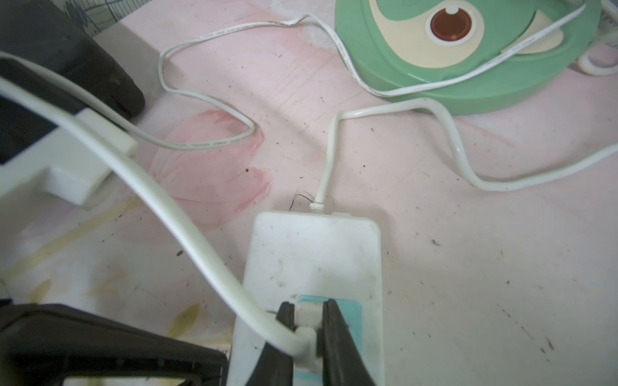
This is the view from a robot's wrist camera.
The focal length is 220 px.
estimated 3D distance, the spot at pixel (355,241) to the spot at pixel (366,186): 5.6 cm.
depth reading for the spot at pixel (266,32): 24.6 cm.
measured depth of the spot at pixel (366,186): 16.9 cm.
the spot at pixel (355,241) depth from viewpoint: 12.6 cm.
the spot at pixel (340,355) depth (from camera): 6.4 cm.
